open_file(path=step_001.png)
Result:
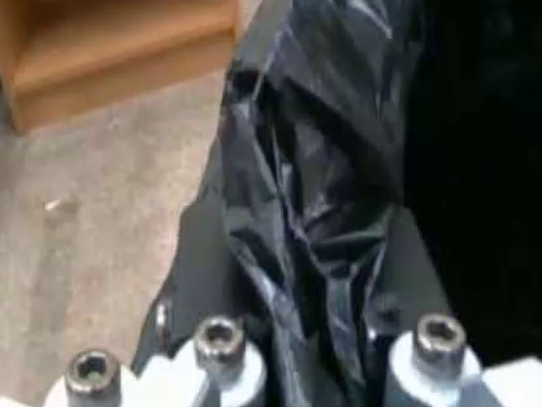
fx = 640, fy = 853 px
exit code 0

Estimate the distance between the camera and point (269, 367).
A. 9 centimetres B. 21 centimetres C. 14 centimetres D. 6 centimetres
A
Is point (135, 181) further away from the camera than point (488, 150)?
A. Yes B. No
A
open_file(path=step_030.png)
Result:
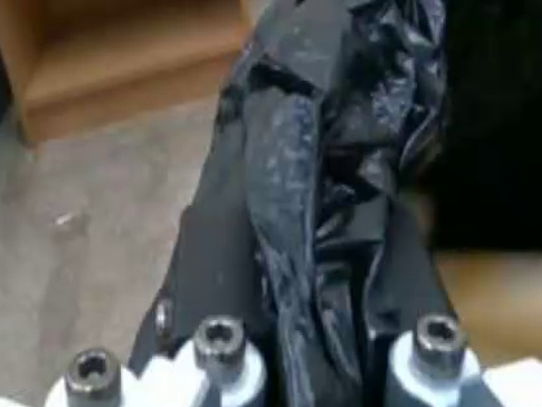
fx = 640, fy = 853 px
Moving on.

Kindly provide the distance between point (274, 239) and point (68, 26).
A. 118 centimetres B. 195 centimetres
A
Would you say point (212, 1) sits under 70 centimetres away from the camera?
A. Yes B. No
B
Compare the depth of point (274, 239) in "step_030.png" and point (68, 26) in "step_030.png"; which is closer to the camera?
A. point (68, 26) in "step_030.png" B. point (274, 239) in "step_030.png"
B
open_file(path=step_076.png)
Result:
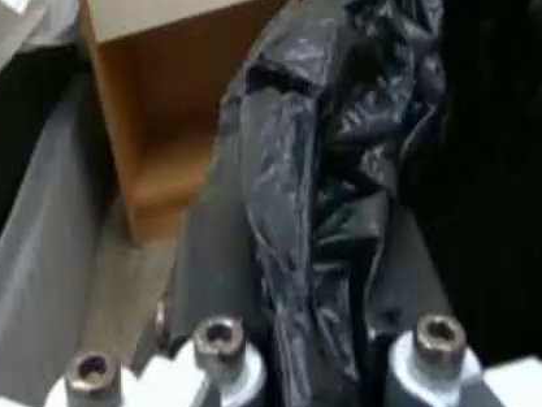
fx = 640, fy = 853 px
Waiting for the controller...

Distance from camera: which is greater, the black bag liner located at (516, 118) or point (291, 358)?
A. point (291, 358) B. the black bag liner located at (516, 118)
B
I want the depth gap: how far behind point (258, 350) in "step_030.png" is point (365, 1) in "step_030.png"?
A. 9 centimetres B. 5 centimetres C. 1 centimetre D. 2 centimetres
B
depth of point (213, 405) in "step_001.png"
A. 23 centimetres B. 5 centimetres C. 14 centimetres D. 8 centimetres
D
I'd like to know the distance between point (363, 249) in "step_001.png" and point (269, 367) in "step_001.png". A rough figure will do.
2 centimetres
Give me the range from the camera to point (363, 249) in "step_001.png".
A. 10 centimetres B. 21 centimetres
A
